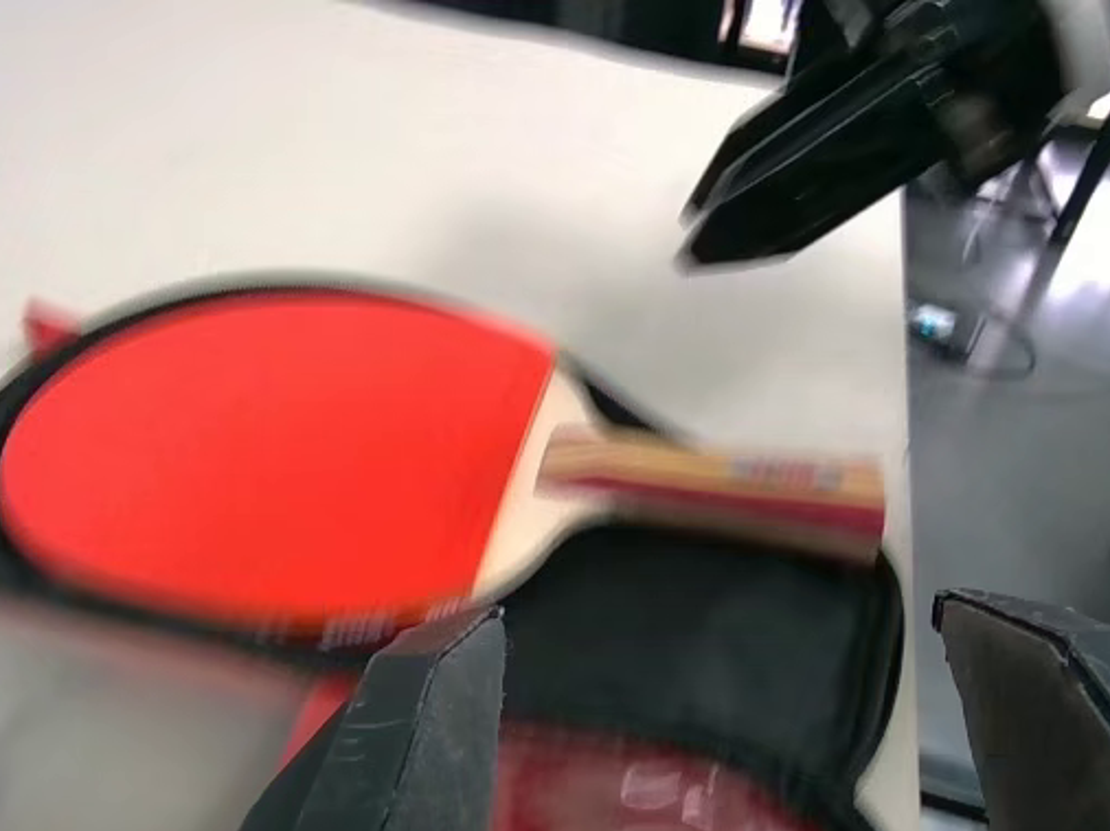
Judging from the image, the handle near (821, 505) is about 9.7 centimetres long.
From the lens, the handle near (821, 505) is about 23.8 centimetres away.
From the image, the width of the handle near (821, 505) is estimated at 2.4 centimetres.
